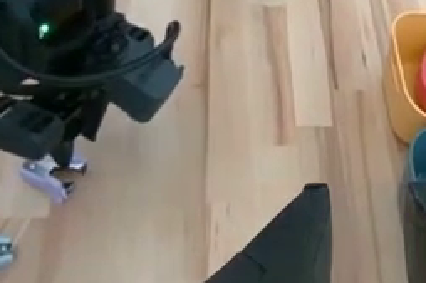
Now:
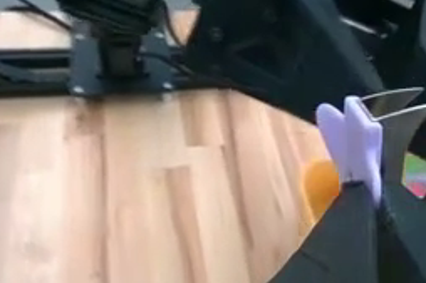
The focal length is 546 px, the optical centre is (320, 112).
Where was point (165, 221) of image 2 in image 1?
[260, 51]
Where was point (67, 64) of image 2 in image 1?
out of view
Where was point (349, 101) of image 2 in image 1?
moved
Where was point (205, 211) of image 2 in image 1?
[297, 49]
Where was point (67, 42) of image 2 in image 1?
out of view
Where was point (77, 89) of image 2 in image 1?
out of view
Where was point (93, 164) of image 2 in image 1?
out of view
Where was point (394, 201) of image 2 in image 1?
on the gripper
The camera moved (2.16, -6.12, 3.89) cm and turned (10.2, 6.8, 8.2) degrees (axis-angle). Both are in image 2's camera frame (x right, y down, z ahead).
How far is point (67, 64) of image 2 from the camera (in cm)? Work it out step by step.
In image 1: out of view, so can't triangulate
Estimated depth ≈ 71.1 cm
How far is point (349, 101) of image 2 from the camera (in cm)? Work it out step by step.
In image 1: it moved, so can't triangulate
Estimated depth ≈ 11.8 cm
